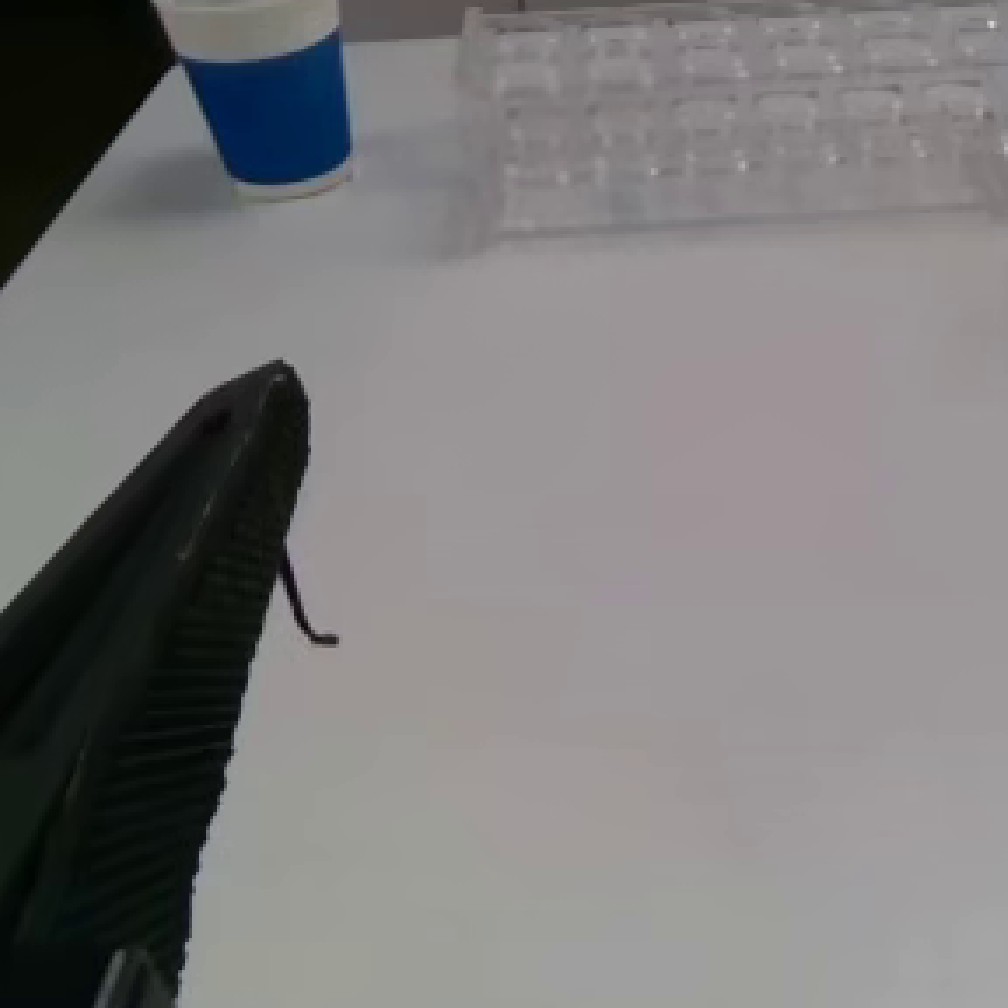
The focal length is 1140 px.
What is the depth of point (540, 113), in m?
0.447
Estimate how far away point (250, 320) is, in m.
0.441
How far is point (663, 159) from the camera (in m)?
0.459
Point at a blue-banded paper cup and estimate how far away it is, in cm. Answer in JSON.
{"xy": [257, 47], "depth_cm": 46.6}
